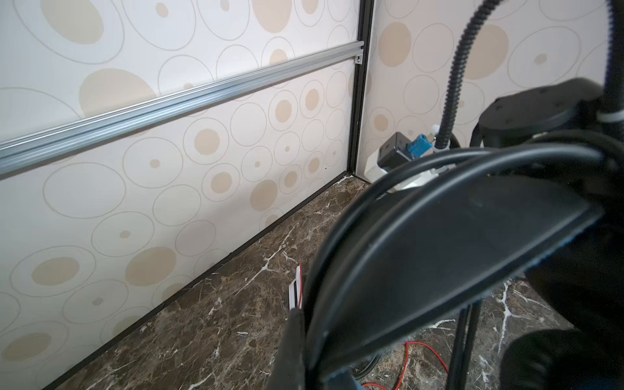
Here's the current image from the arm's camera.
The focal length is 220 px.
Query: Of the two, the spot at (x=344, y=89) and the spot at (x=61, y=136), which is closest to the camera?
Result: spot at (x=61, y=136)
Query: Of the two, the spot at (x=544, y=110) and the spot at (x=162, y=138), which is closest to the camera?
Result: spot at (x=544, y=110)
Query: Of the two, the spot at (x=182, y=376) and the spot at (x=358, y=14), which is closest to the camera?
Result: spot at (x=182, y=376)
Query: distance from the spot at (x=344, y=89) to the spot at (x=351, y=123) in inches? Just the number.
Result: 5.3
